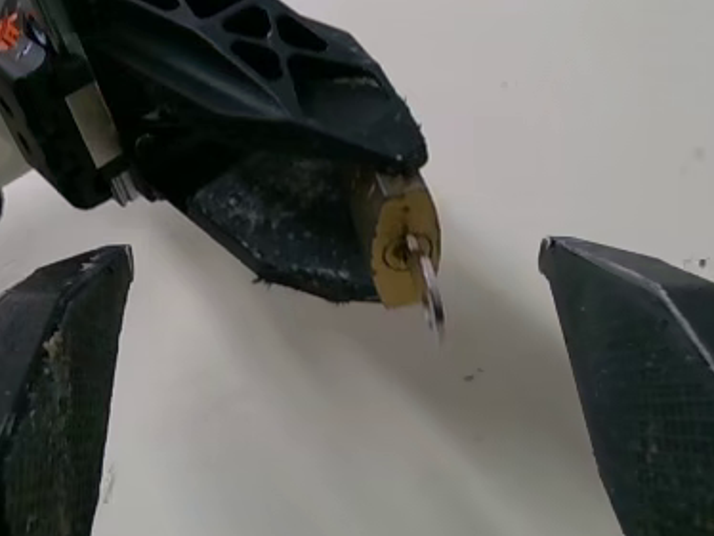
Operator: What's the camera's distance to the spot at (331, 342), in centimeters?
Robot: 24.7 centimeters.
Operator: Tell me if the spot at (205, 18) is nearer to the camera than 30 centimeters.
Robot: Yes.
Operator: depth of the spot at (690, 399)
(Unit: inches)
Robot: 2.9 inches.
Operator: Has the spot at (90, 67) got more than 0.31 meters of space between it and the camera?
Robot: No.
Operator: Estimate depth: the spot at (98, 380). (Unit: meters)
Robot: 0.086 meters.
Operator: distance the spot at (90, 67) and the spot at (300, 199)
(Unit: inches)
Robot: 1.9 inches.
